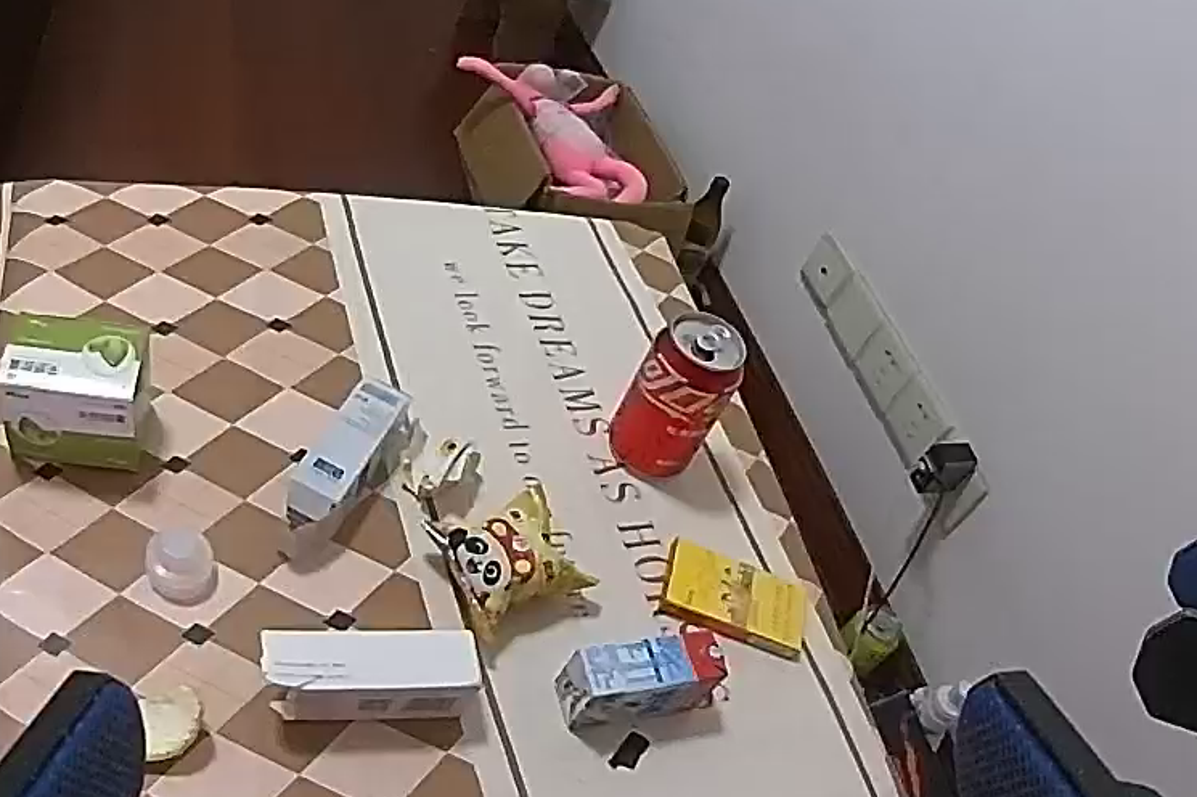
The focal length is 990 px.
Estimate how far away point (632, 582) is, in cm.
64.0
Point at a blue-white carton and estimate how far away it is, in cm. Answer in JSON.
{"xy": [351, 450], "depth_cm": 59.9}
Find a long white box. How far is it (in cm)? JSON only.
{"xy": [371, 675], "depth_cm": 48.9}
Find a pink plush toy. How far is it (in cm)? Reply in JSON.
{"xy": [572, 137], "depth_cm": 148.9}
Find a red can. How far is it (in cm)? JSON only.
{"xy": [677, 402], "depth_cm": 65.0}
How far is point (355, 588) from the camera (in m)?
0.57
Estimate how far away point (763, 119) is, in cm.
144.1
